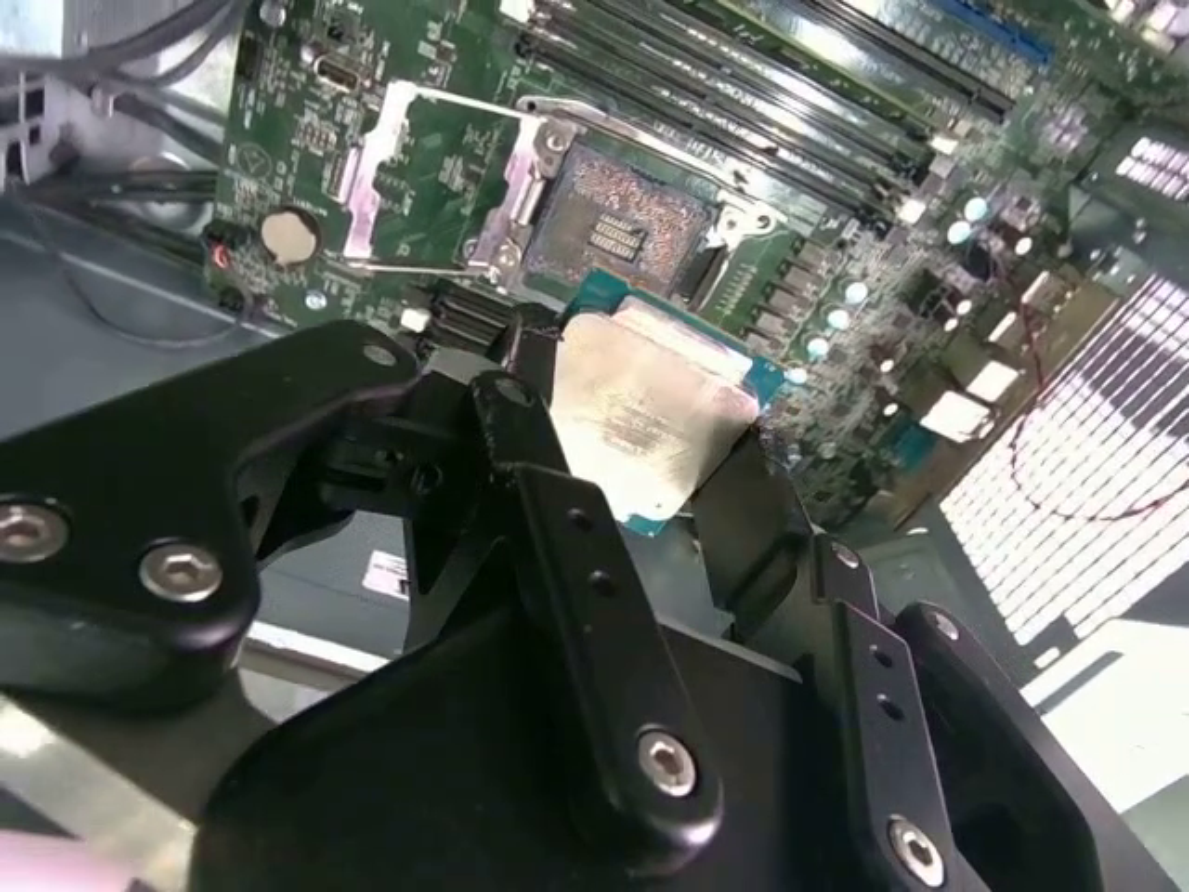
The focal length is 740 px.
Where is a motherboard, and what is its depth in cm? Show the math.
Location: (840, 181)
Edge pixels: (210, 262), (1067, 262)
Size in pixels = 1067 - 210 = 857 px
True size ≈ 31.5 cm
Depth = focal length * true size / size in pixels = 740 * 31.5 / 857 = 27.2 cm
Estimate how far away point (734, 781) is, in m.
0.072
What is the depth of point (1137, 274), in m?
0.252
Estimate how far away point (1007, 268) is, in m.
0.279
